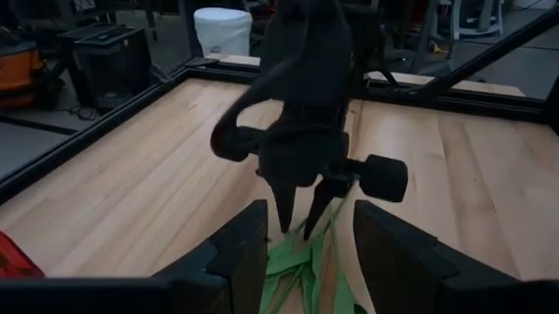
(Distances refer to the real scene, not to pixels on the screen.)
Operator: Pixel (x=176, y=194) to pixel (x=109, y=86), how far? Answer in a sentence.
Robot: I'd say 214.5 cm.
Operator: Does the gap between the lens and pixel (x=245, y=4) exceed 100 cm? Reply YES or NO.
Robot: YES
Operator: Under 300 cm from the camera, pixel (x=109, y=86)? Reply YES or NO.
Robot: YES
Operator: Tell me how far into the scene pixel (x=62, y=190) sits, measured from the camera. Tell me briefly.
Robot: Estimated at 40.7 cm.
Operator: What is the distance between the camera and pixel (x=176, y=194)? Tell me briefly.
Robot: Around 40.3 cm.
Operator: How much larger is the depth of pixel (x=28, y=75) than that of pixel (x=271, y=222)? Tell me briefly.
Robot: by 189.5 cm
